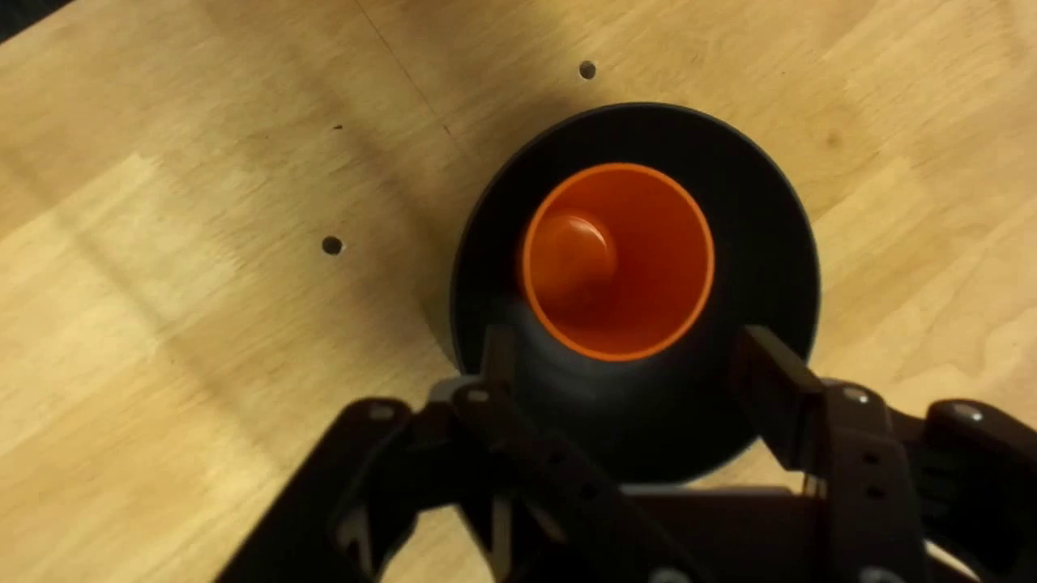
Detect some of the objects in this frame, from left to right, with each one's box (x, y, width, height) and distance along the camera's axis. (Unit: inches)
- black bowl: [450, 104, 370, 379]; 11.7 in
- orange cup: [519, 163, 196, 199]; 11.9 in

